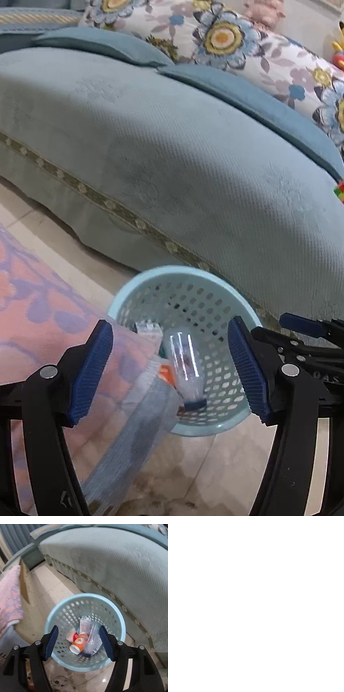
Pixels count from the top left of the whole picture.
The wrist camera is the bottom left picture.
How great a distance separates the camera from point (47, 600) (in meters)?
0.668

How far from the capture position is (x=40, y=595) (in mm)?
723

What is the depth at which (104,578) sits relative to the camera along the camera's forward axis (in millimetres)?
322

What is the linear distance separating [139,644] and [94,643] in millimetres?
285

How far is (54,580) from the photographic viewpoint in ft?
2.597

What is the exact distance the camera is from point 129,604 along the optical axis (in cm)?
28.4

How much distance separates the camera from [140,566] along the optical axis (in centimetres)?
15.3

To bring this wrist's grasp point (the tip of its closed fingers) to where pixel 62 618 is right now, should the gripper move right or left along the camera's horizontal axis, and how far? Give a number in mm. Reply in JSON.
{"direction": "left", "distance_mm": 88}

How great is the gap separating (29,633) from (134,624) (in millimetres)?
422

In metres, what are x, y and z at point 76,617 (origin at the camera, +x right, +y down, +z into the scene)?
(-0.036, 0.052, 0.409)

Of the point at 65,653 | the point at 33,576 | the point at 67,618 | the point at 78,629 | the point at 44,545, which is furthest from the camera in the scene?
the point at 33,576

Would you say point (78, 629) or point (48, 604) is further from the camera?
point (48, 604)

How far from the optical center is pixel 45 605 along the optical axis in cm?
64.4

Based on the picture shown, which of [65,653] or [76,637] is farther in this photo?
[76,637]

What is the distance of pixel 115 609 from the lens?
0.876 ft

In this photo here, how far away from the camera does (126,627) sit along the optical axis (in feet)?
1.329

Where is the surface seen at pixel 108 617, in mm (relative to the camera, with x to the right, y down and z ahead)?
(103, 41, 320)

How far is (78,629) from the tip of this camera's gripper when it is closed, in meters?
0.308

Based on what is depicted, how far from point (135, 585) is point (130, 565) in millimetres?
66

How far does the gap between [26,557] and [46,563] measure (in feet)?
1.315

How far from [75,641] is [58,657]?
0.464ft

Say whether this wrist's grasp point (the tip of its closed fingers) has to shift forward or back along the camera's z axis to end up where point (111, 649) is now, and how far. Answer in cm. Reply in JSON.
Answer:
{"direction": "back", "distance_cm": 5.7}

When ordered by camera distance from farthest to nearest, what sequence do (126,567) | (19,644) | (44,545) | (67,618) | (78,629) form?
(44,545) → (78,629) → (67,618) → (126,567) → (19,644)

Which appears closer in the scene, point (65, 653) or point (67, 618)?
point (65, 653)

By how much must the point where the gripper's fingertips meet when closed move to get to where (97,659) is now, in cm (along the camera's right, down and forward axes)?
(5.7, 14.8, 11.1)

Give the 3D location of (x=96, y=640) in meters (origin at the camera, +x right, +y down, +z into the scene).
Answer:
(0.057, 0.150, 0.345)

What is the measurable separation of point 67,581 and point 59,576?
16.1 cm
